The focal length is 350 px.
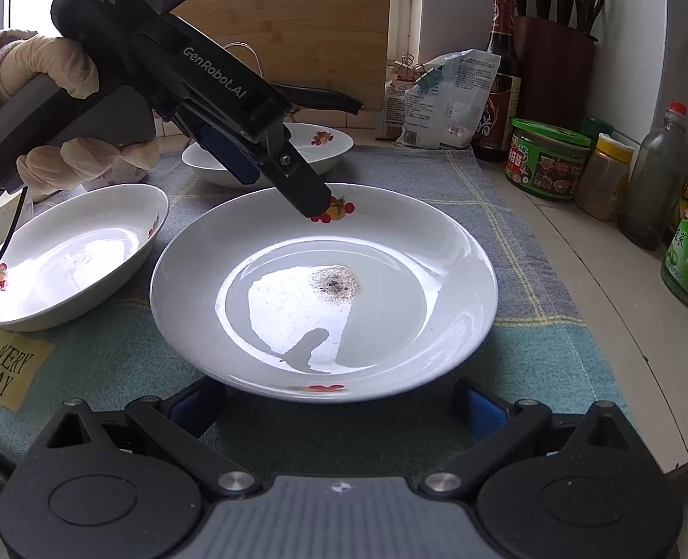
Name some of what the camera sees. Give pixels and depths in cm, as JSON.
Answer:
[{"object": "white plate", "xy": [325, 301], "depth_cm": 19.3}]

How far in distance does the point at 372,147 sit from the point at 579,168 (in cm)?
26.4

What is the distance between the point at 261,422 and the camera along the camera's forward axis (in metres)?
0.136

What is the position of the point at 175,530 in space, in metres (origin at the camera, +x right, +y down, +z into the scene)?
(-0.025, 0.037, 0.038)

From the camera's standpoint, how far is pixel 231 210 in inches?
8.88

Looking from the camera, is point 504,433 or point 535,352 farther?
point 535,352

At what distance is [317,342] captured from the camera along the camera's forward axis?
0.554ft

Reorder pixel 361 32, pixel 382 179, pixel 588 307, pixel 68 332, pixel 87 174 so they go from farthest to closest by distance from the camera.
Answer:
pixel 361 32
pixel 382 179
pixel 588 307
pixel 68 332
pixel 87 174

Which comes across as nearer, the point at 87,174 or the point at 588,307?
the point at 87,174

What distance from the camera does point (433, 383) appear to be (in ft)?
0.504

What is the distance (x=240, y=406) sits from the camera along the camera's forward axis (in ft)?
0.465

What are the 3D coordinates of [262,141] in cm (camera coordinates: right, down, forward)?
(-3.0, -5.2, 12.2)

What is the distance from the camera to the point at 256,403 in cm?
14.3

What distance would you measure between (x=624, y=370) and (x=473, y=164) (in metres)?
0.315

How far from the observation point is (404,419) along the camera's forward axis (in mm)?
140

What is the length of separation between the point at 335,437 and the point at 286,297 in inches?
3.43

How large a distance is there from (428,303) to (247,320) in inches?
3.86

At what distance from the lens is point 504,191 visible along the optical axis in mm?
360
